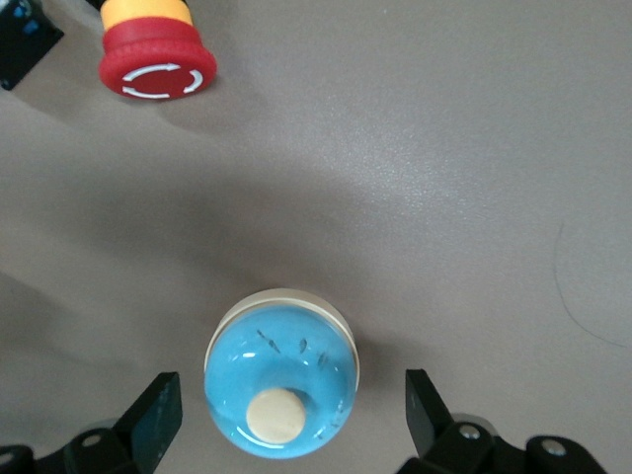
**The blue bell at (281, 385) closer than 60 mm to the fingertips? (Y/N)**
Y

